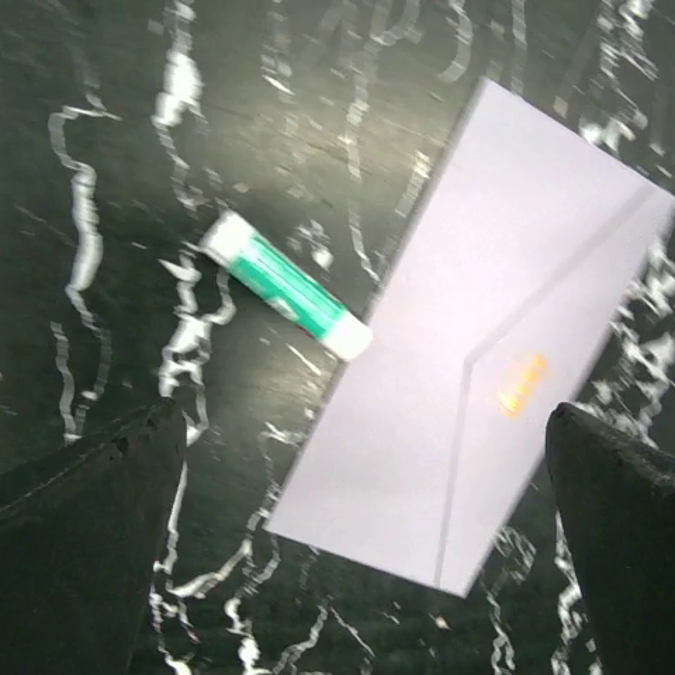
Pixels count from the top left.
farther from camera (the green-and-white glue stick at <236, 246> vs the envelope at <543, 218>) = envelope
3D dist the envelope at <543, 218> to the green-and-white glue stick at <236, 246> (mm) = 135
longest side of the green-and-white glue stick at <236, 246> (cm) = 7.7
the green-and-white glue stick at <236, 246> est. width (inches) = 0.7
